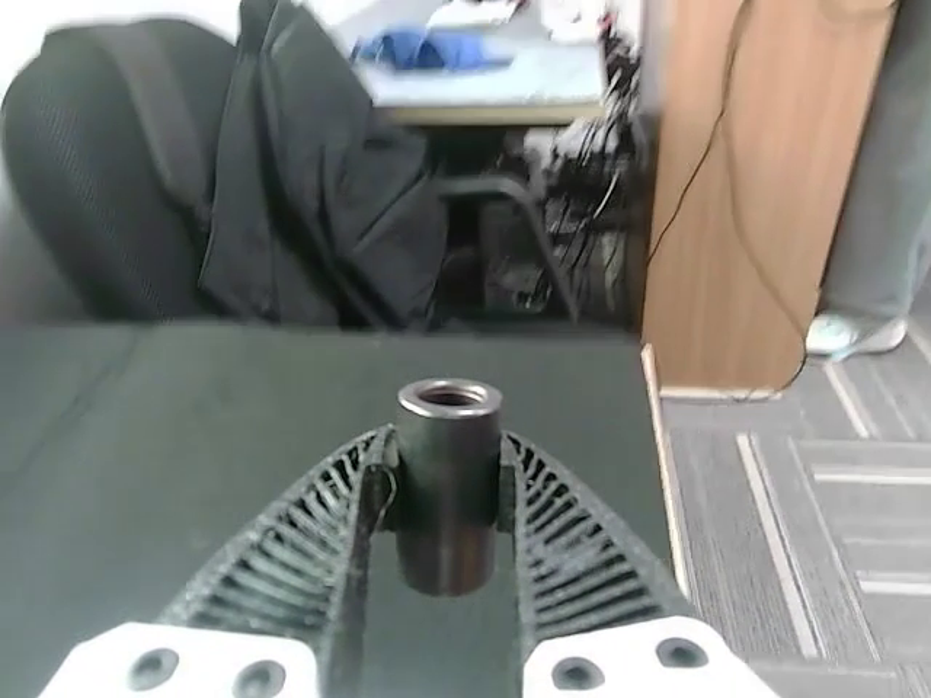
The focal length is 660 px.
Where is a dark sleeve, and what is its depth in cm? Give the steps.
Position in the image: (448, 509)
Edge pixels: (433, 595), (455, 378)
Apparent size = sqrt((455 - 433)^2 + (595 - 378)^2) = 218 px
Physical size: about 4.1 cm
Distance = focal length * physical size / apparent size = 660 * 4.1 / 218 = 12.4 cm
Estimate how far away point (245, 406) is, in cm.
34.7
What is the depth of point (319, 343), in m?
0.39
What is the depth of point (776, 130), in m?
0.92
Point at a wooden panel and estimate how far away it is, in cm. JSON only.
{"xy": [757, 191], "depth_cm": 97.9}
